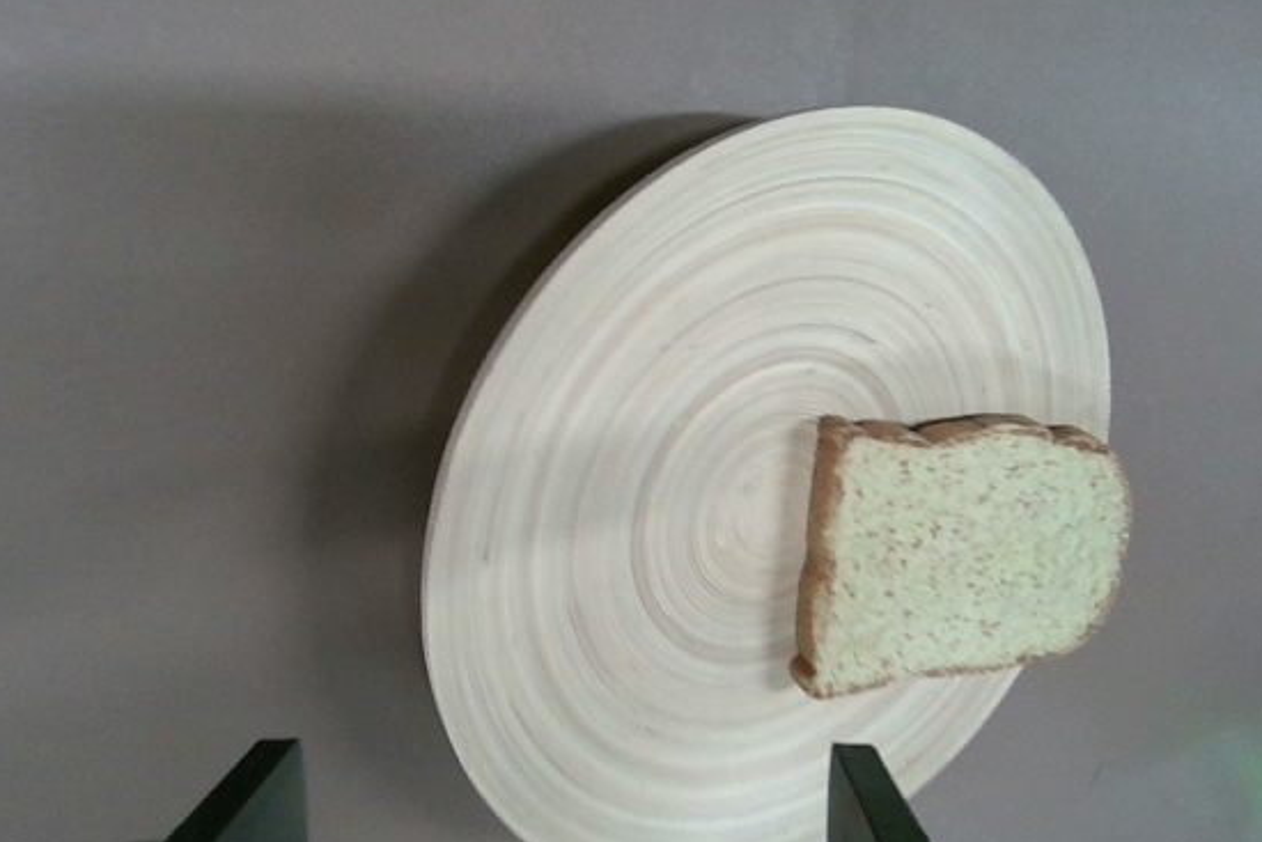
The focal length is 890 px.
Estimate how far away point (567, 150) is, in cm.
28.3
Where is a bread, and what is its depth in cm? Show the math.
Location: (969, 535)
Edges: (957, 418), (961, 673)
Size in the image = √((961 - 957)² + (673 - 418)²) = 255 px
True size ≈ 11.3 cm
Distance from the camera = focal length · true size / size in the image = 890 · 11.3 / 255 = 39.4 cm
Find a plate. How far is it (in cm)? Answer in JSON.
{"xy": [868, 264], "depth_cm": 32.4}
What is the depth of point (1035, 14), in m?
0.354
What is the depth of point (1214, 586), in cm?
57.6
